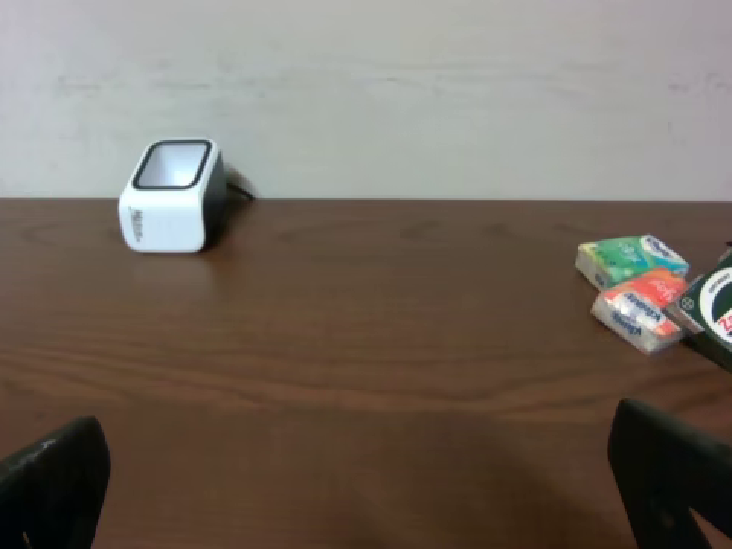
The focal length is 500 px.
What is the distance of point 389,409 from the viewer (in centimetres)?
32.2

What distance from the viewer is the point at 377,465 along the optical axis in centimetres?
28.5

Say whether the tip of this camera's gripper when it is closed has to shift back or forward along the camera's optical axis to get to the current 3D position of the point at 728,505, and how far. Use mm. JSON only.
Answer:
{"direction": "back", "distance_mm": 26}

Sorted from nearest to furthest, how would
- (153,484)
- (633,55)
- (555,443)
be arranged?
(153,484), (555,443), (633,55)

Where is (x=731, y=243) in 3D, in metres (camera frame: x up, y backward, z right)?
(0.031, -0.503, 0.363)

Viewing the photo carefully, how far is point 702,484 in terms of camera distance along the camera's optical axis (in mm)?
74

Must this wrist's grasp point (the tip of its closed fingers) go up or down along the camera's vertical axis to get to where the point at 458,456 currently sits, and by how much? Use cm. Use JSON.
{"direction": "down", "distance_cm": 7.2}

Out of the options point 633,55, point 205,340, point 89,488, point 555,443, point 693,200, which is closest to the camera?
point 89,488

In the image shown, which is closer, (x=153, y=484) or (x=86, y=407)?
(x=153, y=484)

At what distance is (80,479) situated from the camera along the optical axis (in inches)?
3.29

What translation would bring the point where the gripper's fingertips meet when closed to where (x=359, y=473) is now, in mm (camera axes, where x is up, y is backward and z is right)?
(-79, -186, 0)

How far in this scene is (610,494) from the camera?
269 millimetres

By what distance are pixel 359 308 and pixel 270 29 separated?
31.9 cm

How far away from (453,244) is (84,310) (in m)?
0.35

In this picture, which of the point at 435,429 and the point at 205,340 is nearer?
the point at 435,429

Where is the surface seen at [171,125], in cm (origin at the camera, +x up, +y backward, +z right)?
(17.7, -57.7, -23.1)

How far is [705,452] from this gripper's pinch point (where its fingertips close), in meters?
0.06

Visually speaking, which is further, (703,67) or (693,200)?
(693,200)

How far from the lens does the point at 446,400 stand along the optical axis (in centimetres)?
32.8

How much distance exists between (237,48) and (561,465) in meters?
0.50

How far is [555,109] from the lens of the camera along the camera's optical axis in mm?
548

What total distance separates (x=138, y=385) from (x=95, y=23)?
0.42 meters

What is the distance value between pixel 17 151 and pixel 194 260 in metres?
0.33

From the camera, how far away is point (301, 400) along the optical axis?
0.33 m

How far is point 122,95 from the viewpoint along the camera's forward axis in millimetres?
561

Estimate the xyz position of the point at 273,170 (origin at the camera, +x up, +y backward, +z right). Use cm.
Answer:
(12.8, -60.0, -11.3)

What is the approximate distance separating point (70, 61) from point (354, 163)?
34.3 centimetres
